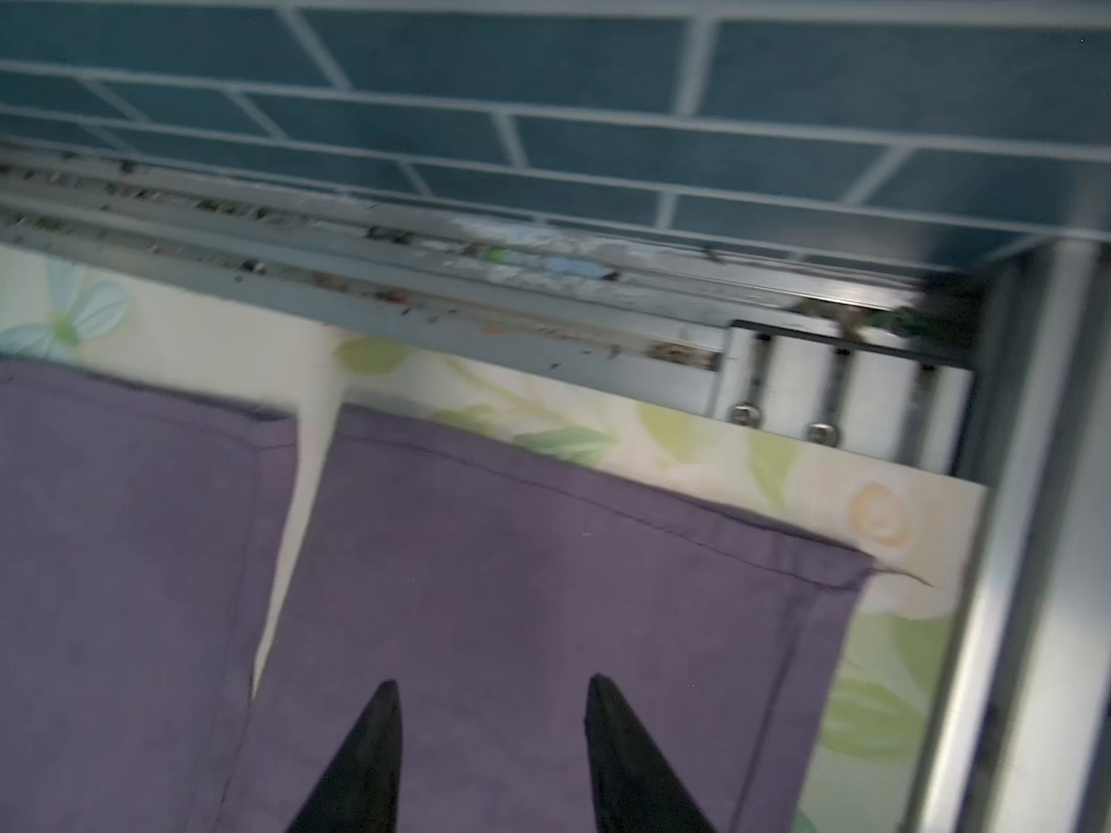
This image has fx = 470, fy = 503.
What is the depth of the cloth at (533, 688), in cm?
19.6
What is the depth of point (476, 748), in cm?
20.2
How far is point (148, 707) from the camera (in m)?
0.25
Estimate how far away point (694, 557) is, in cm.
18.6
